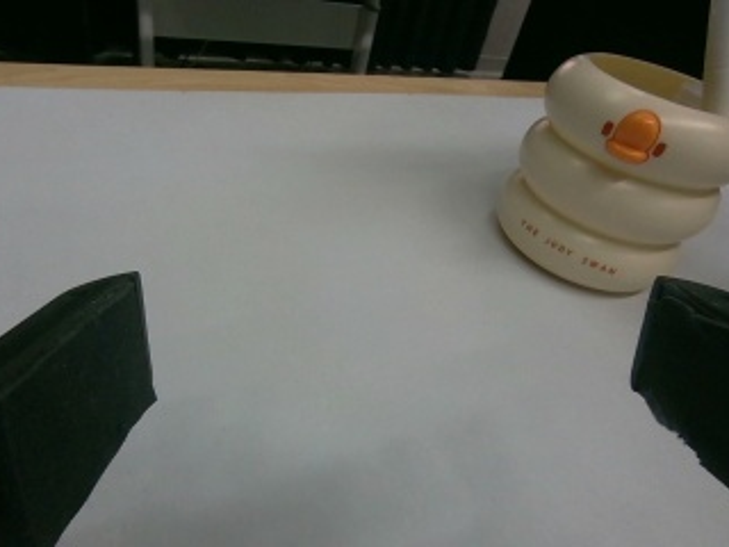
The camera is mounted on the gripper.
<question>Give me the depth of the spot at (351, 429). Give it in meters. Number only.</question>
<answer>0.173</answer>
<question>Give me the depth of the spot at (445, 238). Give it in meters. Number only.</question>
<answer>0.280</answer>
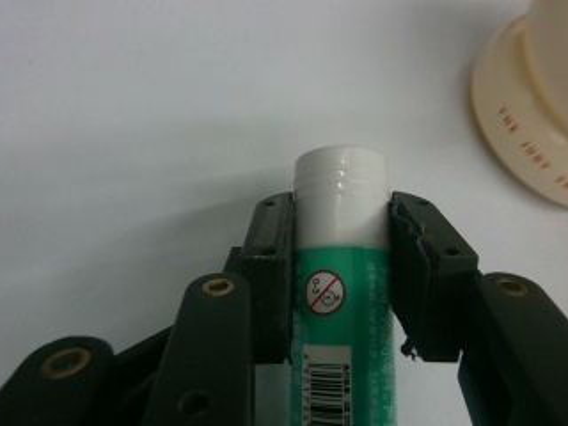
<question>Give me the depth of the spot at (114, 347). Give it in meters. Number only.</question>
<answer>0.113</answer>
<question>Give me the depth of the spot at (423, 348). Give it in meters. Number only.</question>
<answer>0.077</answer>
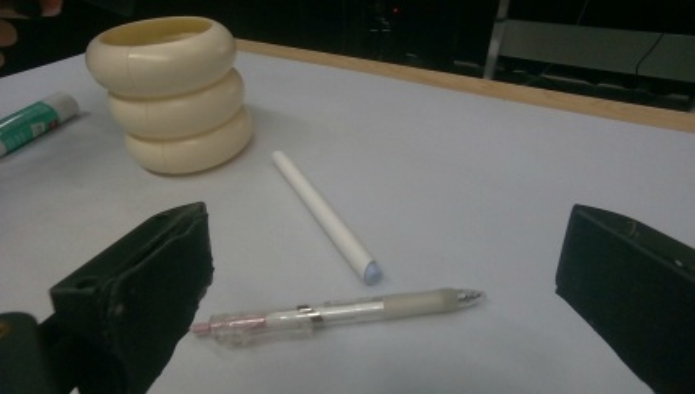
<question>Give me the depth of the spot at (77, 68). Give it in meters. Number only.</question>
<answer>0.496</answer>
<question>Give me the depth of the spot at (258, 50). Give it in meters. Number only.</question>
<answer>0.581</answer>
